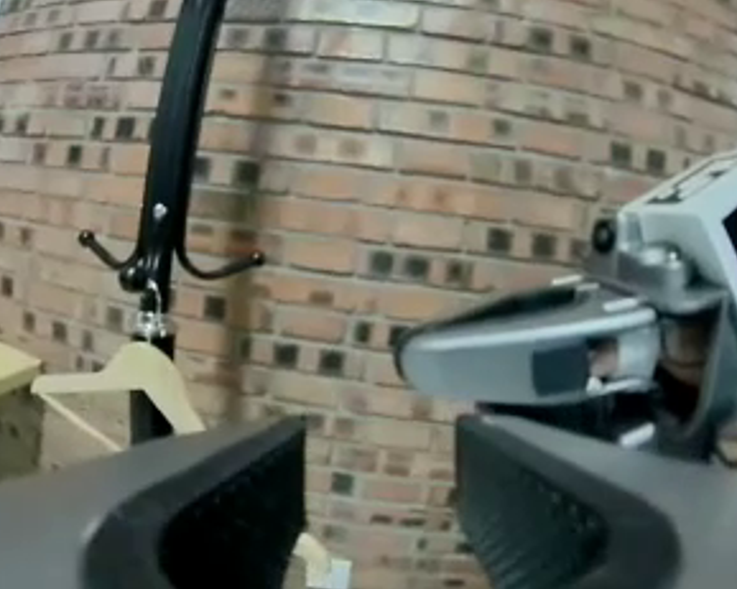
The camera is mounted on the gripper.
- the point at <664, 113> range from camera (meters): 0.545
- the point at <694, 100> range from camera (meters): 0.536
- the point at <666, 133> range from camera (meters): 0.552
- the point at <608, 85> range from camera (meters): 0.544
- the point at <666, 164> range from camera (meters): 0.562
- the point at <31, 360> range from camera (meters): 0.673
